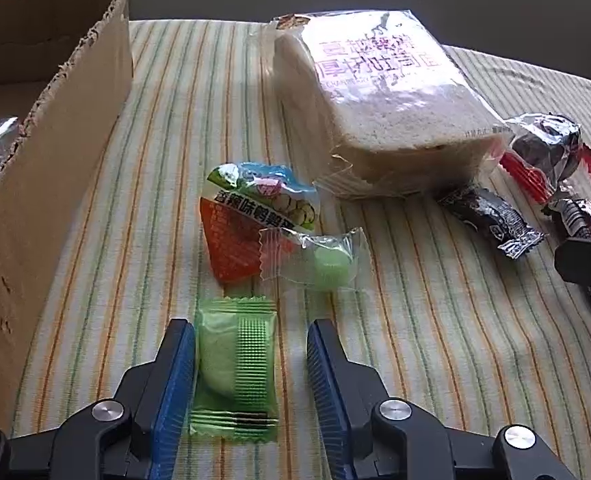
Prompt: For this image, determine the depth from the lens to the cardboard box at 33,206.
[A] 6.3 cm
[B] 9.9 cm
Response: B

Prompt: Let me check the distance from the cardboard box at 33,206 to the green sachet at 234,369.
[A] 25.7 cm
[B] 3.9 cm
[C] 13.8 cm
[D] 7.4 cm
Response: D

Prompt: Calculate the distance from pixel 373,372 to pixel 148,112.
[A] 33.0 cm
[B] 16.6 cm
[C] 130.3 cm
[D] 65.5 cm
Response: B

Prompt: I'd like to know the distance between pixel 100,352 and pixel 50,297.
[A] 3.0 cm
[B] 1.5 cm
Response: A

